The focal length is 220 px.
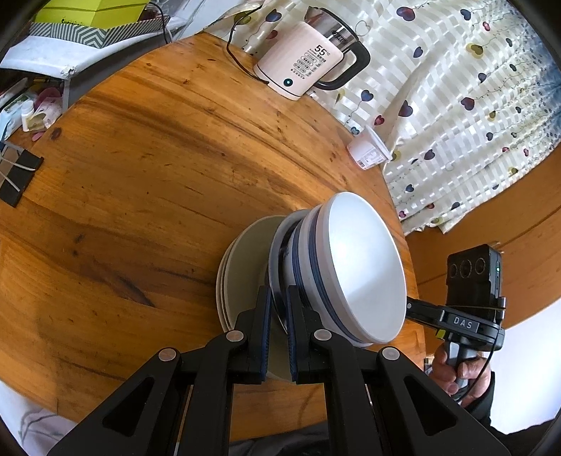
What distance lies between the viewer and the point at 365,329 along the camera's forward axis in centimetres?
11.0

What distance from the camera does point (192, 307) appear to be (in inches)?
5.76

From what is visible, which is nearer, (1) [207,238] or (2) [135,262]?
(2) [135,262]

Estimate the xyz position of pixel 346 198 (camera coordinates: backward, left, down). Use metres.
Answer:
(-0.147, -0.046, -0.020)

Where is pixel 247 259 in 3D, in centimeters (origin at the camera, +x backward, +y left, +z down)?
(-15.7, 2.4, 2.3)

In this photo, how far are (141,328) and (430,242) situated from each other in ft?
4.339

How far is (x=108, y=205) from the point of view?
13.1 cm

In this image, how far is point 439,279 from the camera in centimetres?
92.9

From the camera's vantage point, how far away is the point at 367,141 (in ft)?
1.649

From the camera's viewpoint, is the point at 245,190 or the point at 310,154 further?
the point at 310,154

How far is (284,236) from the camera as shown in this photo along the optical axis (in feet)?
0.477

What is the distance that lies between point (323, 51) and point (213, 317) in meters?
0.510

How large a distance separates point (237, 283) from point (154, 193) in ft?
0.343

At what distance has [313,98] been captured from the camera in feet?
2.000

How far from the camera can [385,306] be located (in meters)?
0.136

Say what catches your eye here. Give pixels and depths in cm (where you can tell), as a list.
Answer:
- wooden table [136, 176]: 15.6 cm
- pale plates [240, 269]: 14.9 cm
- small plastic cup [368, 151]: 51.2 cm
- plate [279, 319]
- electric kettle [301, 65]: 38.2 cm

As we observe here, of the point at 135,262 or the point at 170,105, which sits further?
the point at 170,105

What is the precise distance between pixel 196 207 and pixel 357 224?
0.135 m
